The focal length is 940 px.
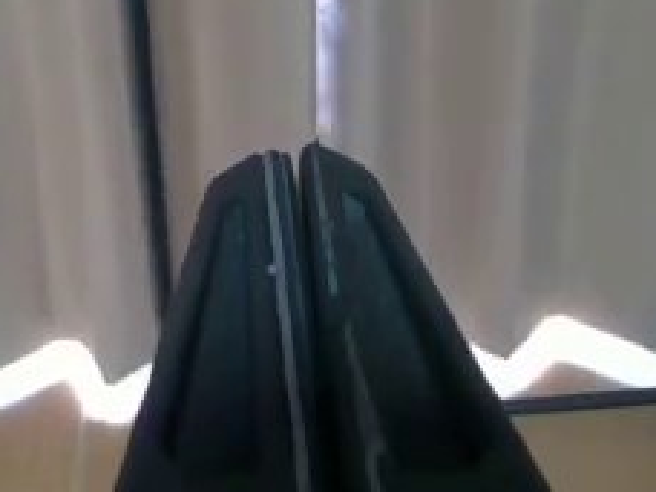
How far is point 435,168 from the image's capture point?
1.07m

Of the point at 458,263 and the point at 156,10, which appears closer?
the point at 156,10

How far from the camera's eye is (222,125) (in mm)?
1043

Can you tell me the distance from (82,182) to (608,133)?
0.59 metres

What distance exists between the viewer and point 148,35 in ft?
2.51

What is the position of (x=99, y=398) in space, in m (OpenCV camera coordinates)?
(-0.291, 0.194, 1.176)

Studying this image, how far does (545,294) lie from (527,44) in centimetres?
35.4

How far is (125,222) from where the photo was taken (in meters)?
1.05

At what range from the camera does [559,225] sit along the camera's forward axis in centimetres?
115.1

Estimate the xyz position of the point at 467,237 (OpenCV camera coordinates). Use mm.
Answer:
(162, -11, 1128)

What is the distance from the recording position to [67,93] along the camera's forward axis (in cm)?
99.2

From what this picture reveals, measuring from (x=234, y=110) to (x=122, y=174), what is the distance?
0.14 m

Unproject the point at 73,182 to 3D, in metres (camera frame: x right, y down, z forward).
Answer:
(-0.293, -0.073, 1.057)

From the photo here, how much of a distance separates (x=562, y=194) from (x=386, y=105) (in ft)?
0.84

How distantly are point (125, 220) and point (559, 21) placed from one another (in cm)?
50.9

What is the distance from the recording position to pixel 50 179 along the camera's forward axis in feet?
3.53

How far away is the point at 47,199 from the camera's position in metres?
1.09

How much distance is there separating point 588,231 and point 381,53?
0.37 metres

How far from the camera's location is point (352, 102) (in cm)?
99.0
